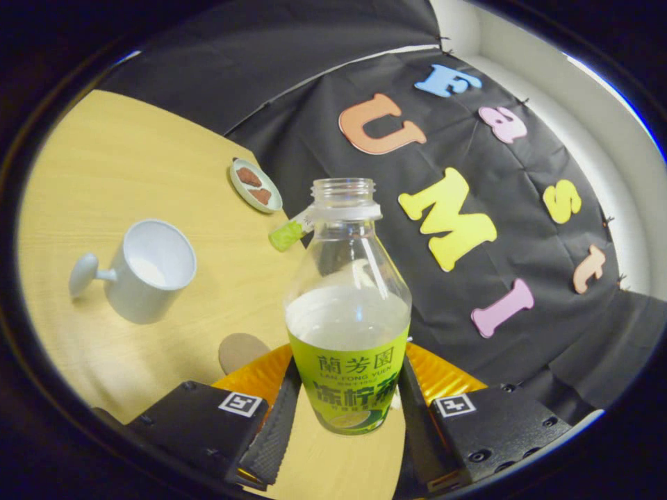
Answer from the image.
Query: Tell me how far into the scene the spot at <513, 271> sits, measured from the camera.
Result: About 593 millimetres
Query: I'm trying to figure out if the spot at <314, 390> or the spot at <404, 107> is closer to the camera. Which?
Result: The spot at <314, 390>
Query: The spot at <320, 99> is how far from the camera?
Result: About 692 millimetres
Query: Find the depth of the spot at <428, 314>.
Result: About 664 millimetres
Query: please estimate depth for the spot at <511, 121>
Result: About 544 millimetres
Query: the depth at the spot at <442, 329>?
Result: About 648 millimetres
